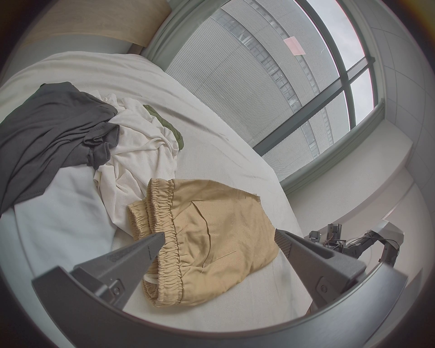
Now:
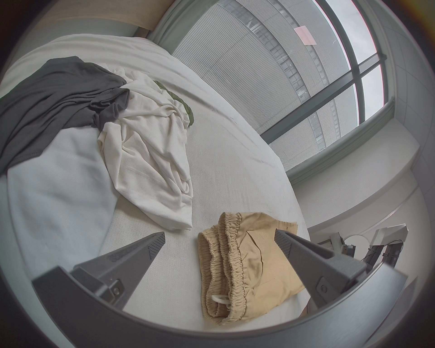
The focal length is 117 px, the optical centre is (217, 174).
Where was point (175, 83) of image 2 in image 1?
[167, 105]
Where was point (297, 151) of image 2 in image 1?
[290, 161]
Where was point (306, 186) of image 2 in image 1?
[302, 194]
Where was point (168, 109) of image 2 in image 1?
[157, 142]
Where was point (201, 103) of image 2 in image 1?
[192, 124]
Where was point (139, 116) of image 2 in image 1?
[129, 153]
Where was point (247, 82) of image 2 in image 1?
[239, 97]
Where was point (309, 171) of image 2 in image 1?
[303, 179]
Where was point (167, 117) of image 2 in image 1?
[156, 149]
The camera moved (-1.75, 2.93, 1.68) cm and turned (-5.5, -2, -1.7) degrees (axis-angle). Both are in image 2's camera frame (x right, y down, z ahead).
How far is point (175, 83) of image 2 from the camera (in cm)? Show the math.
Match in image 1: (167, 105)
Lens distortion: too large to triangulate
Estimated depth ≈ 36.1 cm
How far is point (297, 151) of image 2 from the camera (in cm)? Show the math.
Match in image 1: (290, 161)
Lens distortion: too large to triangulate
Estimated depth ≈ 150.3 cm
